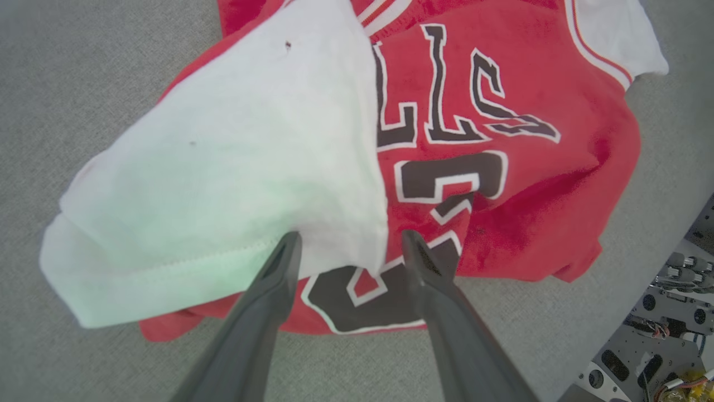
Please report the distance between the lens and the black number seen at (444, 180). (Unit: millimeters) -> 102 mm
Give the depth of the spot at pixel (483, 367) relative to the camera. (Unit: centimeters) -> 5.6 cm
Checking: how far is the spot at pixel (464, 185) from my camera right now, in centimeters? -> 10.2 cm
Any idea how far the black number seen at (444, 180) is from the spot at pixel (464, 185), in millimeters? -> 8 mm
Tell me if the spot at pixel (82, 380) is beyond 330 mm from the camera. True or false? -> false
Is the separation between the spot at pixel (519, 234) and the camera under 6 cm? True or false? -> false
